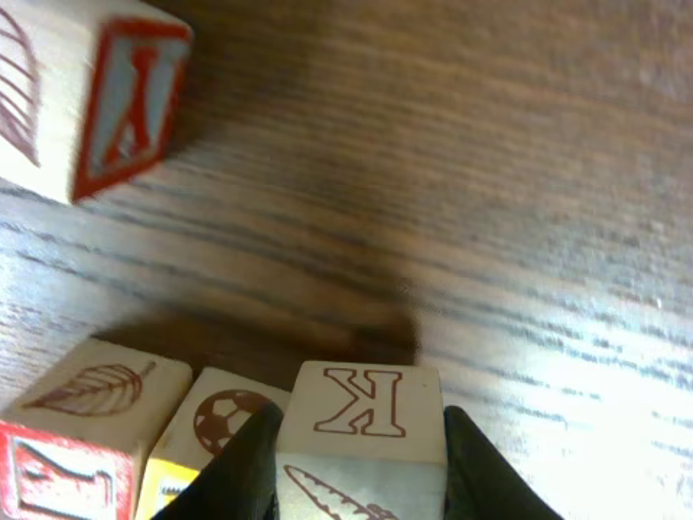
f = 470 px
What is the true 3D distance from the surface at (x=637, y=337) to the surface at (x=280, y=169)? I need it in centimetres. about 8.9 centimetres
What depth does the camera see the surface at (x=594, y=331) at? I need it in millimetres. about 106 millimetres
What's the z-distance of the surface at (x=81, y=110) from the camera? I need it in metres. about 0.068 metres
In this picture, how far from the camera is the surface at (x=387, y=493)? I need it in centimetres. about 7.7 centimetres
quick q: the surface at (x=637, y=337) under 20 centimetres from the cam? yes
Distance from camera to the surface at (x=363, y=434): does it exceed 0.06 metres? yes
